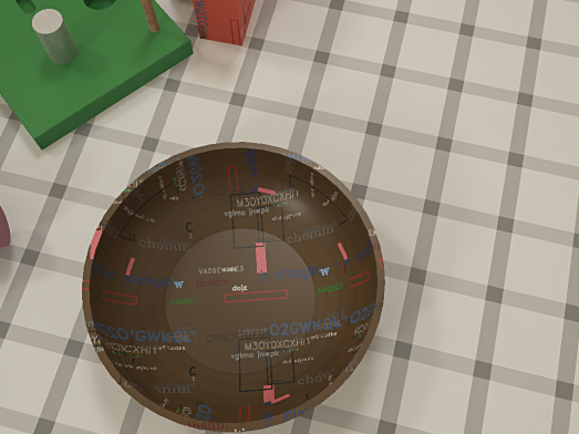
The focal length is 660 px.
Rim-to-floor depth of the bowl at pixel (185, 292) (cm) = 4
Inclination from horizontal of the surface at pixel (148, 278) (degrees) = 31
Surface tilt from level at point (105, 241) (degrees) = 84
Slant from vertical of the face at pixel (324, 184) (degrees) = 7
